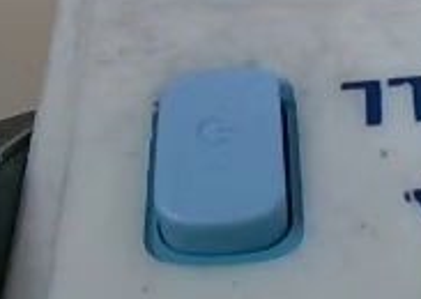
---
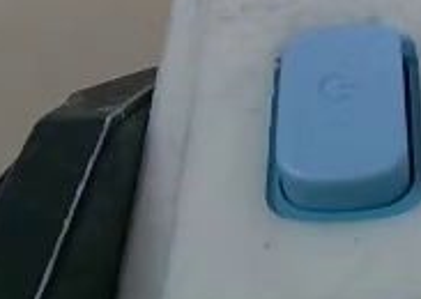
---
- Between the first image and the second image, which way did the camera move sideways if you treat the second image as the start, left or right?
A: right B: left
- A
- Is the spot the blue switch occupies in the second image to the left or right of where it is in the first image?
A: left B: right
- B
